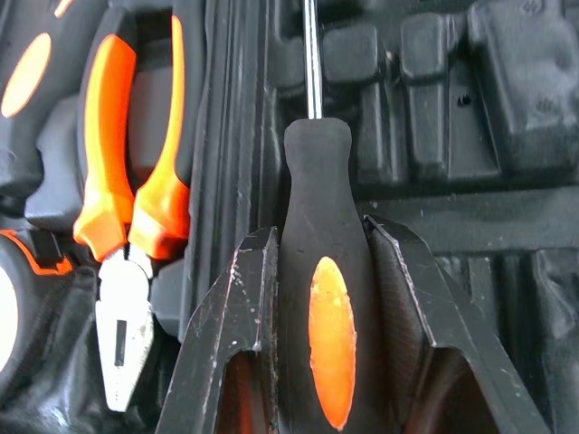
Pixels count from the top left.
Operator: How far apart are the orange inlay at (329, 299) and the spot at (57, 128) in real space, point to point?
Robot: approx 13.4 cm
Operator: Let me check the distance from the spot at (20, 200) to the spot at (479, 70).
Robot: Roughly 17.7 cm in a straight line.
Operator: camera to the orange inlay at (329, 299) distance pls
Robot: 7.5 cm, roughly.
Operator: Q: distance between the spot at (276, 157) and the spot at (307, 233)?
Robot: roughly 3.6 cm
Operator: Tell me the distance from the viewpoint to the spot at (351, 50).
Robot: It's about 10.7 cm away.
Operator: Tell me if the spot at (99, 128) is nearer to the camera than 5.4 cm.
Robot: No.
